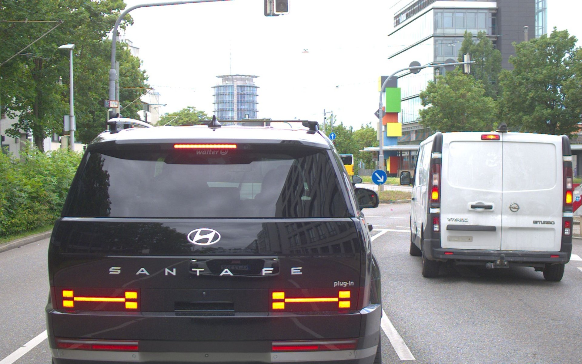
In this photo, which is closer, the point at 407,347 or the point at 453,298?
the point at 407,347

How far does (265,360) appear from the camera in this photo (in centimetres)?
514

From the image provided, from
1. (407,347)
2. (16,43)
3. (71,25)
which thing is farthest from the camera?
(71,25)

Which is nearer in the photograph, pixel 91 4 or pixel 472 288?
pixel 472 288

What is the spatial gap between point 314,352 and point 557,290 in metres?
8.37

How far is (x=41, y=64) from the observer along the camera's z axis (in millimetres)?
43663

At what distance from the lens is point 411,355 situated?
828 cm

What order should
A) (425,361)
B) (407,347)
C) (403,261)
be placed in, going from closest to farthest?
(425,361) → (407,347) → (403,261)

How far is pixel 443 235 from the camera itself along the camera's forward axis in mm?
12974

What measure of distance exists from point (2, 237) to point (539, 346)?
1294cm

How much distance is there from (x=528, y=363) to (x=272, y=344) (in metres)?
3.47

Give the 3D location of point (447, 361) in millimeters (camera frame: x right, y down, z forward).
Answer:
(1231, 1410, 8055)

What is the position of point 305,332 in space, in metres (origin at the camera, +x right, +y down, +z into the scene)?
(0.08, 0.76, 5.14)

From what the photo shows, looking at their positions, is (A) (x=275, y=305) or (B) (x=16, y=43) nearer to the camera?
(A) (x=275, y=305)

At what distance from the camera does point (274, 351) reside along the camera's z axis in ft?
16.8

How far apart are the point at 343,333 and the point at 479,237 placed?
8214 millimetres

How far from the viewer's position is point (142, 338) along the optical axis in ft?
17.1

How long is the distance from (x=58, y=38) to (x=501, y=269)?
36532 millimetres

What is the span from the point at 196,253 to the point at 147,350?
55 cm

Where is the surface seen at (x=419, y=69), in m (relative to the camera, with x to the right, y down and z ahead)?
(6.04, -5.01, 48.28)

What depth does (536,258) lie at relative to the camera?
12847 mm

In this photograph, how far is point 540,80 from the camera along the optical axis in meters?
65.4

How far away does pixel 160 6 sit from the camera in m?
29.0
